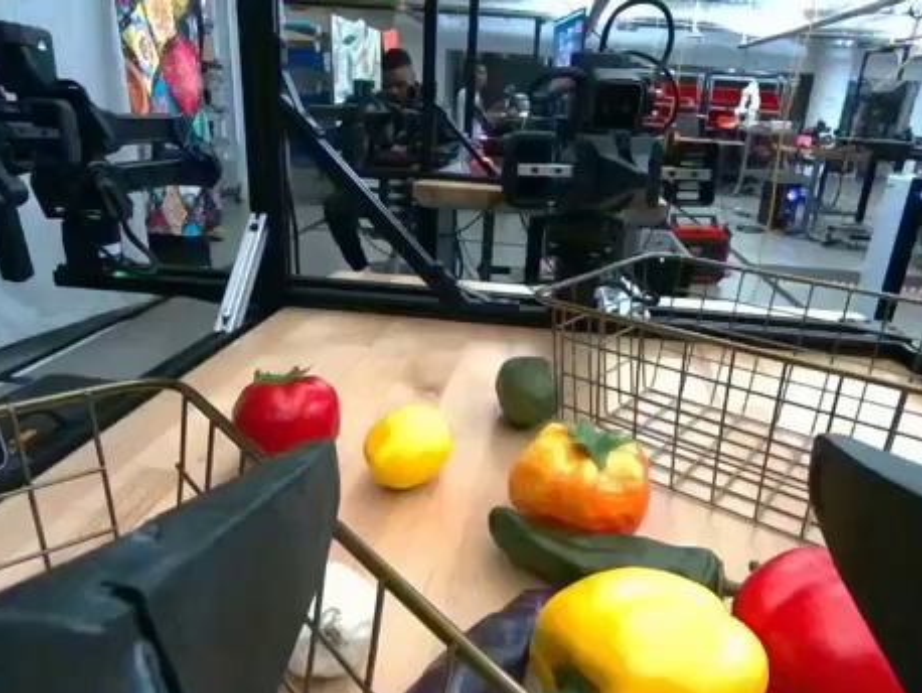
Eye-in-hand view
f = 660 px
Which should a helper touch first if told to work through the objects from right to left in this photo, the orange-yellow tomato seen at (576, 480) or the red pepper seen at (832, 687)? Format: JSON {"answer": "the red pepper"}
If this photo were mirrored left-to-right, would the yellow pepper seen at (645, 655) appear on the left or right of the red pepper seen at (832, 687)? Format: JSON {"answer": "right"}
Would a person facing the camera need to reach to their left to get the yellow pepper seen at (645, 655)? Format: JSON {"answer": "yes"}
